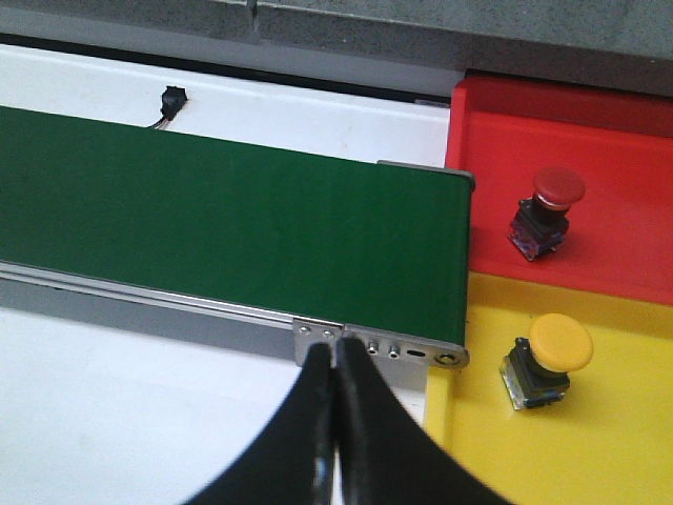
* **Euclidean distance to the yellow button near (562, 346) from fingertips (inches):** 9.6
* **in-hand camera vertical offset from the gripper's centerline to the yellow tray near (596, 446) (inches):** down: 7.2
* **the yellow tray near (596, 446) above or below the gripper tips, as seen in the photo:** below
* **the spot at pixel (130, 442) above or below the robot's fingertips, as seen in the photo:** below
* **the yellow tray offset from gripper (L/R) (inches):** right: 6.8
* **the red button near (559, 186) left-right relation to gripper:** right
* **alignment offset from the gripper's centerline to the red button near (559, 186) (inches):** right: 6.5; down: 1.1
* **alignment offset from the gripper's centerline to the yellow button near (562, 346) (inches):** right: 5.3; down: 3.9
